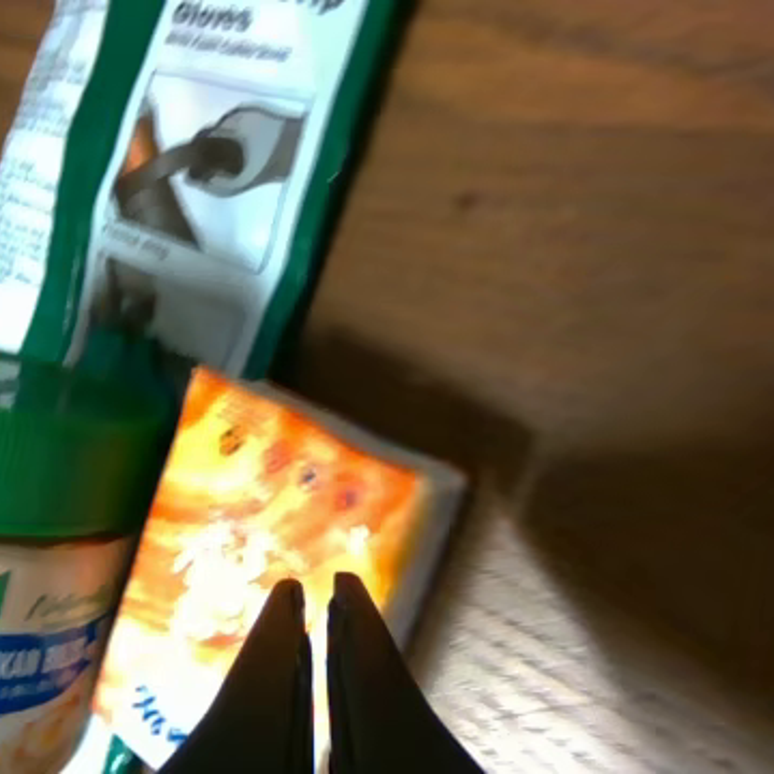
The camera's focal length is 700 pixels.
What's the sideways correction so the jaws line up with the small orange box at (271, 547)?
Answer: left: 0.6cm
Along the approach axis only, how far from the fingertips to the small orange box at (271, 547)?
Answer: 2.4cm
